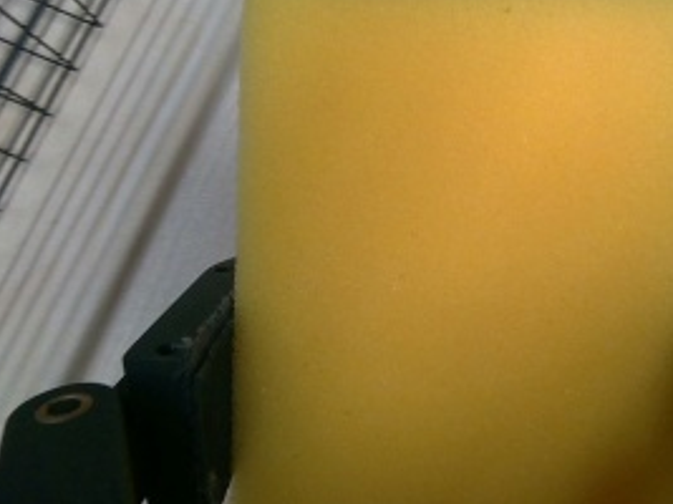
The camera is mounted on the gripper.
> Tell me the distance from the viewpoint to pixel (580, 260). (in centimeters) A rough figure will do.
7 centimeters
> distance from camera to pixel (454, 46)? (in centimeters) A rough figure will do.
7 centimeters
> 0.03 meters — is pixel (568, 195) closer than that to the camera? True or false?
False
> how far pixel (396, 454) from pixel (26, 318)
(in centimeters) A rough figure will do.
11 centimeters
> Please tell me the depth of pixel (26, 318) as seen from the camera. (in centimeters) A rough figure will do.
15 centimeters
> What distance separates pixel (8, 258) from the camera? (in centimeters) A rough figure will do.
15 centimeters
